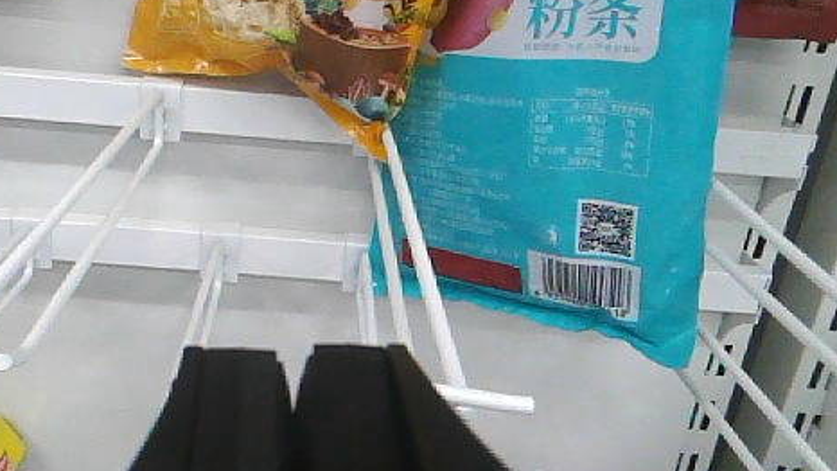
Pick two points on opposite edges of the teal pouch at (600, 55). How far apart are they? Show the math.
Physical span ≈ 13.9 cm
Edges: (432, 35), (722, 70)
Apparent span = sqrt((722 - 432)^2 + (70 - 35)^2) = 292 px
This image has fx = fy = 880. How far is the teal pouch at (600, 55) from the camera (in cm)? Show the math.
Depth = focal length * physical span / apparent span = 880 * 13.9 / 292 = 41.9 cm
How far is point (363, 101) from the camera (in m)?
0.475
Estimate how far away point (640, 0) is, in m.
0.421
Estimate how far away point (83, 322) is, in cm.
63.3
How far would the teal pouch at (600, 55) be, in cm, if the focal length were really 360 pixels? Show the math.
Depth = focal length * physical span / apparent span = 360 * 13.9 / 292 = 17.1 cm
